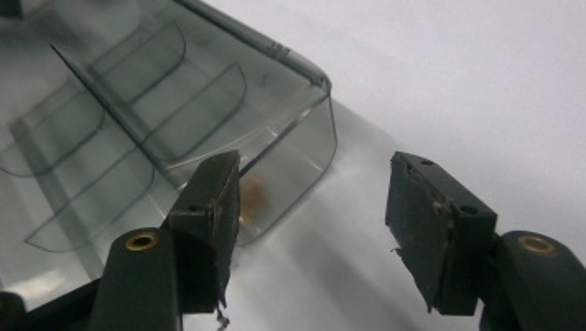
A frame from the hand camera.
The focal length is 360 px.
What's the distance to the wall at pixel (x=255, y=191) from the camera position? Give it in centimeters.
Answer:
15.9 centimeters
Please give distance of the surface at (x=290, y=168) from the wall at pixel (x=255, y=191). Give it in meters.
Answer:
0.019 meters
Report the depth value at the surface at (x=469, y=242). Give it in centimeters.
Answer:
7.2 centimeters
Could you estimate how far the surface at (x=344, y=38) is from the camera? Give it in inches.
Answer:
7.8 inches
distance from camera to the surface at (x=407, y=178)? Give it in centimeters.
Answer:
9.3 centimeters
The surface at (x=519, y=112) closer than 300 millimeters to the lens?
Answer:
yes
